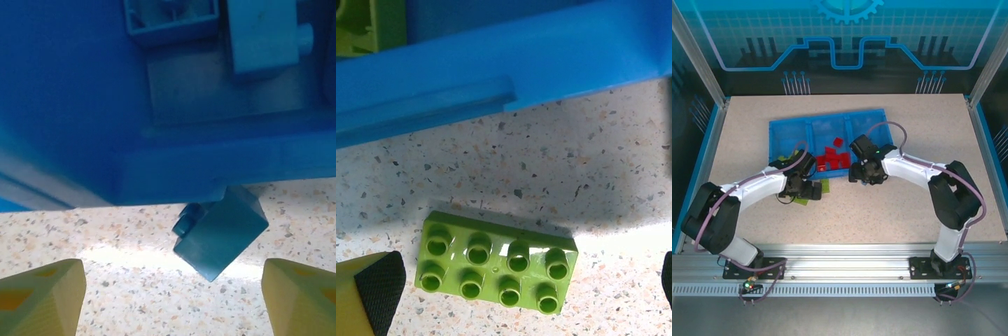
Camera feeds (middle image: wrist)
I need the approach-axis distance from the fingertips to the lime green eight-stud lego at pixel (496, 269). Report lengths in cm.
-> 1.4cm
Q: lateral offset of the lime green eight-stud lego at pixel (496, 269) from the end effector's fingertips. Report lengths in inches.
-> 0.6in to the left
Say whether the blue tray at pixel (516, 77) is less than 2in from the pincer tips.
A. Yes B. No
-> B. No
